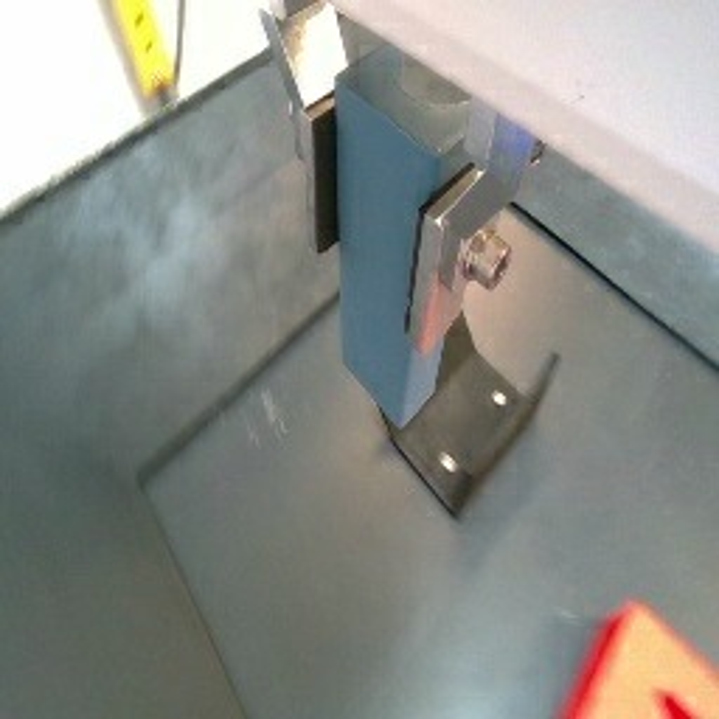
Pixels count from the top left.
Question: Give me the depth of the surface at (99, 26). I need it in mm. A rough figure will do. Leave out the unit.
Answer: 438

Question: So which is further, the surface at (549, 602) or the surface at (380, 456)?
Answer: surface at (380, 456)

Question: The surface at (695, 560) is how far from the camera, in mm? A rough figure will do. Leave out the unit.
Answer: 367

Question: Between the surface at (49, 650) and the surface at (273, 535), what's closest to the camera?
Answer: surface at (49, 650)

